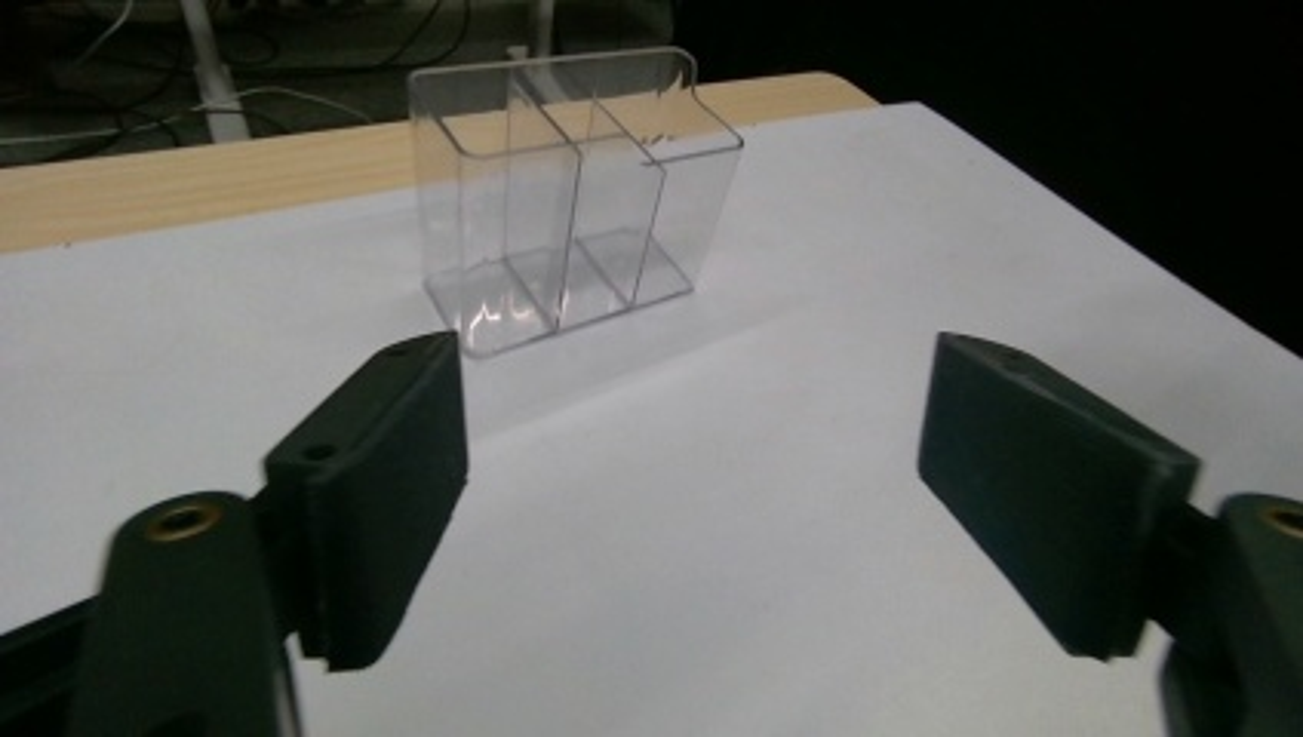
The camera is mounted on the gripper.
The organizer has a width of 13.1cm.
